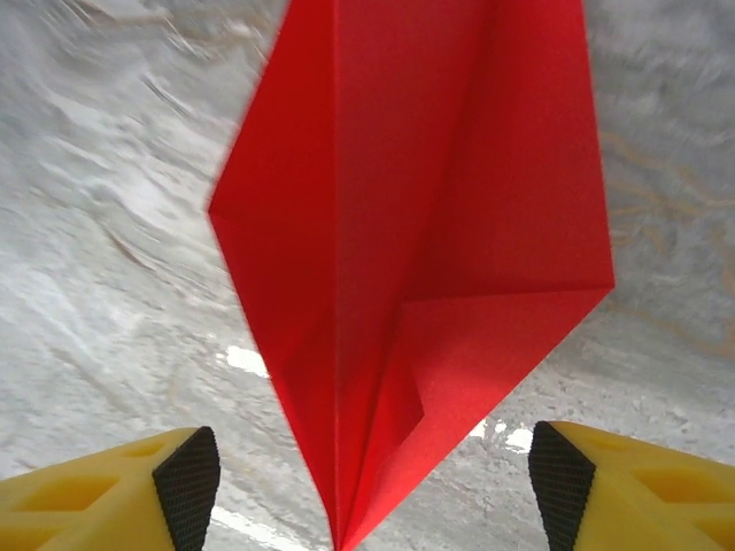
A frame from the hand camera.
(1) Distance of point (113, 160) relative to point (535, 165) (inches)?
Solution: Approximately 5.6 in.
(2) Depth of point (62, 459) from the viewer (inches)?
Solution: I'd estimate 7.5 in.
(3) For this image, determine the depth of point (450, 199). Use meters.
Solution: Depth: 0.121 m.
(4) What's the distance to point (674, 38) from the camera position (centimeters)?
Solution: Point (674, 38) sits about 10.8 cm away.
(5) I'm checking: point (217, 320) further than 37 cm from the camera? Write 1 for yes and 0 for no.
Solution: 0
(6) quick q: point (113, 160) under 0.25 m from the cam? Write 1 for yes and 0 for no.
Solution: 1
